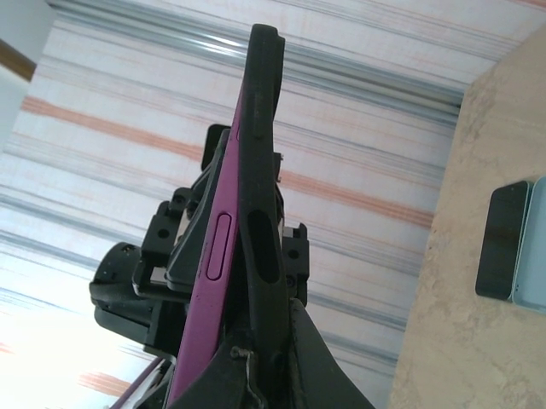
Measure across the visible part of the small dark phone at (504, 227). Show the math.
Real size ≈ 14.6 cm
Opposite edges: (492, 298), (512, 184)
Size in the image = sqrt((512 - 492)^2 + (298 - 184)^2) = 116 px
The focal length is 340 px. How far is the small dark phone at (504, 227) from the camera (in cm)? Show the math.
Depth = focal length * real size / size in the image = 340 * 14.6 / 116 = 42.8 cm
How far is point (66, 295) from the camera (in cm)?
72.4
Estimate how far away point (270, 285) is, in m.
0.08
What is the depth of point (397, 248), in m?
0.71
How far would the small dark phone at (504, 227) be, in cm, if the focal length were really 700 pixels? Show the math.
Depth = focal length * real size / size in the image = 700 * 14.6 / 116 = 88.1 cm
